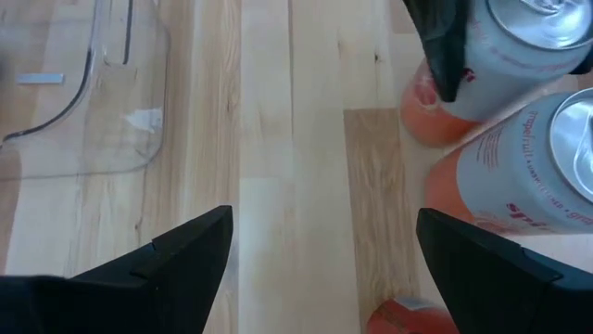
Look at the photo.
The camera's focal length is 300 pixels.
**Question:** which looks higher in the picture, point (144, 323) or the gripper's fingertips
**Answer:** the gripper's fingertips

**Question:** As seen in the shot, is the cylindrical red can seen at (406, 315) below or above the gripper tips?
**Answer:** below

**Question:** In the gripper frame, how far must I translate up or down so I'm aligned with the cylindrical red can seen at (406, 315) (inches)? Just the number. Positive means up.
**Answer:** -3.3

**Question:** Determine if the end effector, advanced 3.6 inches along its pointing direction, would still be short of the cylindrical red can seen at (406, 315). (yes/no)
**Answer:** no

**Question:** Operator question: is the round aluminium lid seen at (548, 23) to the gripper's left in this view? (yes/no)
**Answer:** no

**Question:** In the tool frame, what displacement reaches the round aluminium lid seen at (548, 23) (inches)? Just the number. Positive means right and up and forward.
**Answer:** 4.2, 2.9, 2.3

